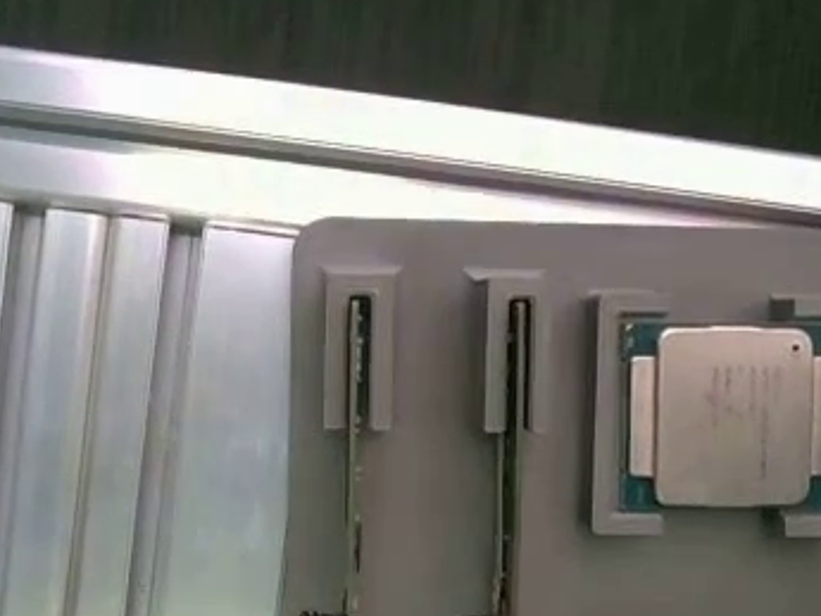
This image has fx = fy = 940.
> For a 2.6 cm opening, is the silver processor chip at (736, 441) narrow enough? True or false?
false
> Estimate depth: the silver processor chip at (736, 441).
22.3 cm
